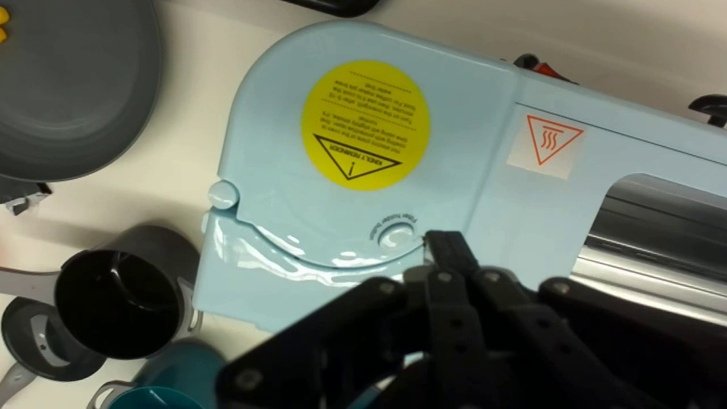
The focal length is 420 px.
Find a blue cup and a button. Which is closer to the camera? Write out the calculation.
Blue cup: pixel (172, 384), depth ≈ 42.4 cm
Button: pixel (397, 234), depth ≈ 22.0 cm
Compare the depths: 22.0 < 42.4
Closer to the camera: button
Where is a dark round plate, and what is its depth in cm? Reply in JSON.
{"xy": [82, 46], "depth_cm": 39.2}
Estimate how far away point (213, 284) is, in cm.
23.4
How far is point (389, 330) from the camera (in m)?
0.121
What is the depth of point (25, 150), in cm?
40.9
